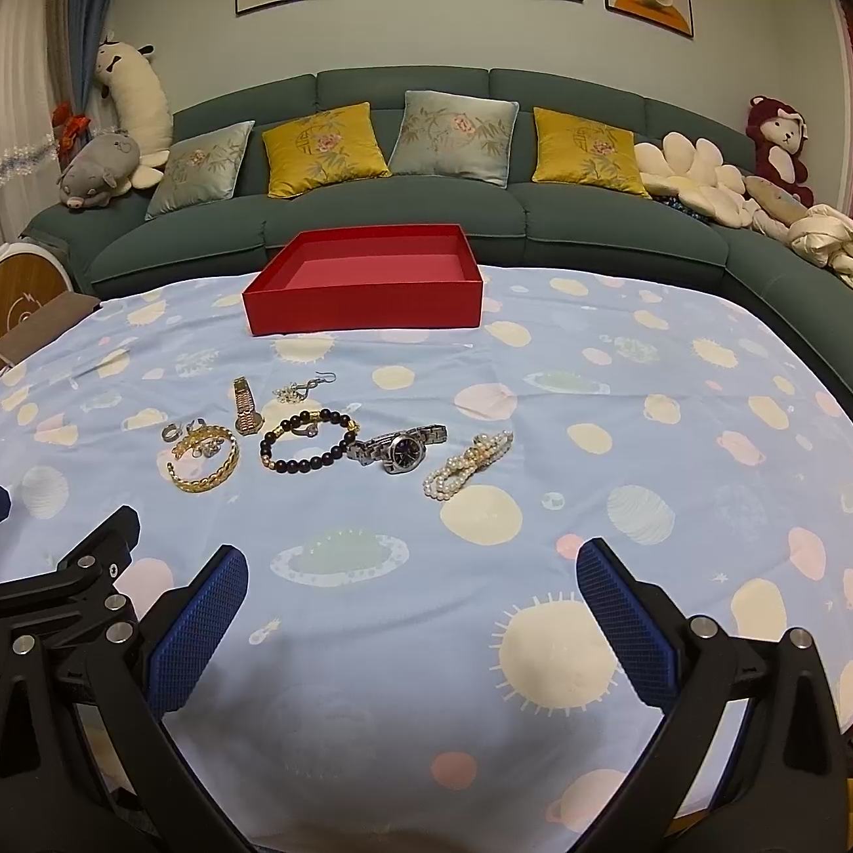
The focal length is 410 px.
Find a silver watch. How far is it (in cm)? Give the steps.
Pixel: (399, 451)
Edge pixels: (394, 432), (402, 472)
Size in pixels = sqrt((402 - 394)**2 + (472 - 432)**2) = 41 px
True size ~ 2.7 cm
Depth = focal length * true size / size in pixels = 410 * 2.7 / 41 = 27.0 cm
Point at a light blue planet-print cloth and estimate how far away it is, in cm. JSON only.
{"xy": [413, 673], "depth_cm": 16.1}
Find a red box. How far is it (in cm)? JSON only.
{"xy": [315, 277], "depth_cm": 51.5}
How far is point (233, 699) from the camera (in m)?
0.146
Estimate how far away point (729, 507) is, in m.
0.212
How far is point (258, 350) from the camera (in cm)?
37.1
